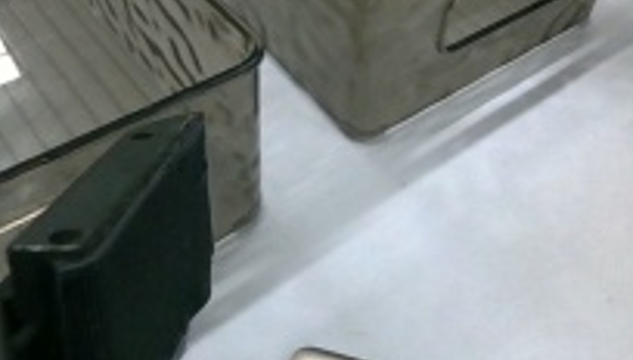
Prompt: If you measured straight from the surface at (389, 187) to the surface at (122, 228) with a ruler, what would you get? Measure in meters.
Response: Approx. 0.183 m.

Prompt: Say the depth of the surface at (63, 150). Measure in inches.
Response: Approx. 6.3 in.

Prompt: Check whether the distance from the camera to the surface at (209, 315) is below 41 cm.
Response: Yes.

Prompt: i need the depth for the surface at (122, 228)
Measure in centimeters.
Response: Approx. 7.3 cm.

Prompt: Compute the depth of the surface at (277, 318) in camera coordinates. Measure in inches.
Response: Approx. 8.6 in.

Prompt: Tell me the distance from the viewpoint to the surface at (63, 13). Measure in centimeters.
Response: Approx. 29.9 cm.

